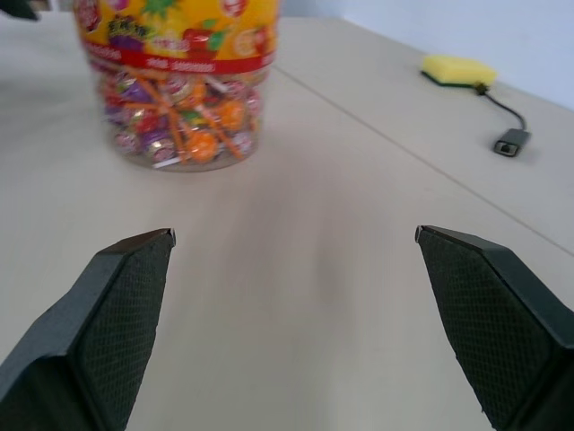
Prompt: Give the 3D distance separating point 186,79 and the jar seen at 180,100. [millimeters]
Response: 14

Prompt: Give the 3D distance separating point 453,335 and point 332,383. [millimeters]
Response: 82

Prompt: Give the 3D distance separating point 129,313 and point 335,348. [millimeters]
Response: 113

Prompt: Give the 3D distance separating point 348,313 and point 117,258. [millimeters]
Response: 130

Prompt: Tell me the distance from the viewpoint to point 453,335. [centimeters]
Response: 8.3

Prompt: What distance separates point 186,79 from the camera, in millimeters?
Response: 216

